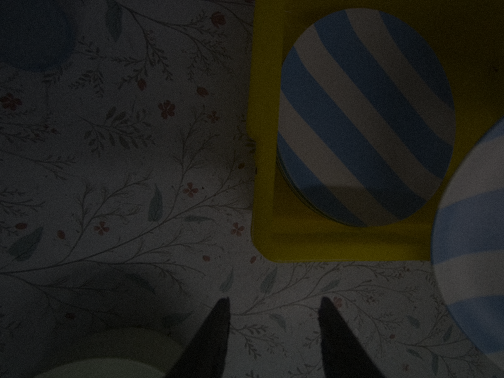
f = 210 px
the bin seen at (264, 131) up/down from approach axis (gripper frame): 5.7 centimetres up
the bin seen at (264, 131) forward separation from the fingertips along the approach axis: 7.9 centimetres
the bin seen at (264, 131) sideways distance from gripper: 0.3 centimetres to the left
